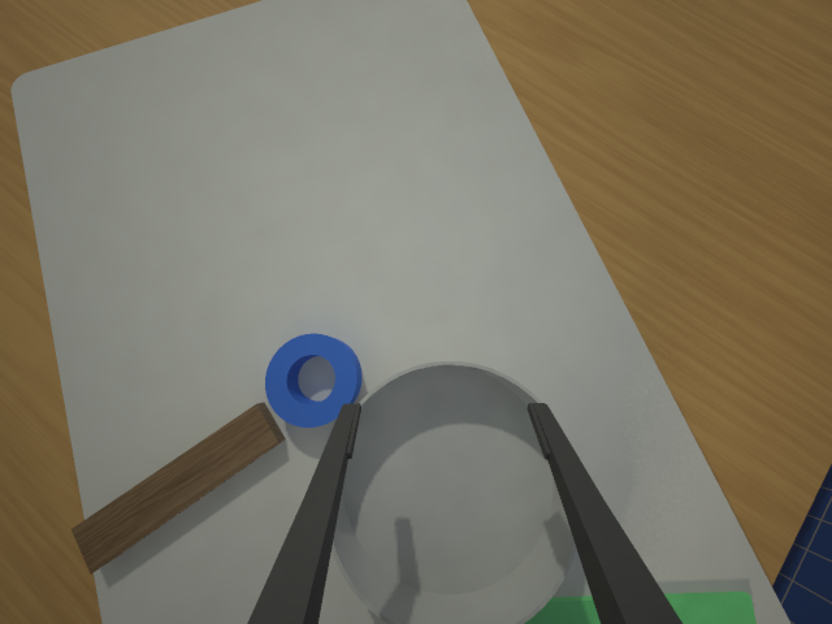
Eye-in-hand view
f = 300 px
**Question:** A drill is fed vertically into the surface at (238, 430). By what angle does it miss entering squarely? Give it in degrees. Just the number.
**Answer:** 0

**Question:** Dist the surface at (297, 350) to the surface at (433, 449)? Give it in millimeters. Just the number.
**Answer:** 112

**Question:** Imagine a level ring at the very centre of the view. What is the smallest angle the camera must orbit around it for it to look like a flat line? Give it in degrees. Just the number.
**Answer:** 80

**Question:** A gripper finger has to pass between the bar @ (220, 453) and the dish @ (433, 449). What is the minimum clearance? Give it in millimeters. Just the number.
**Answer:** 41

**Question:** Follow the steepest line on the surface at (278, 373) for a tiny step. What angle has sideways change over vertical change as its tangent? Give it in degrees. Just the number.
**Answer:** 90

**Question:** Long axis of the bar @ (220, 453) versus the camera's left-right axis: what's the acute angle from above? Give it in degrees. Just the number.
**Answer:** 35

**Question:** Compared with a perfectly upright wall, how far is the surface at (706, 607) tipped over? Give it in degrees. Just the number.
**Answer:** 90

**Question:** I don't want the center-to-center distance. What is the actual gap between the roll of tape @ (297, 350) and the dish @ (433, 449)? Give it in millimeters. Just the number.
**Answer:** 6

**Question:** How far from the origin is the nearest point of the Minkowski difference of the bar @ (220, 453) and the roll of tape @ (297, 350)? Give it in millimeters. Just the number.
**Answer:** 11

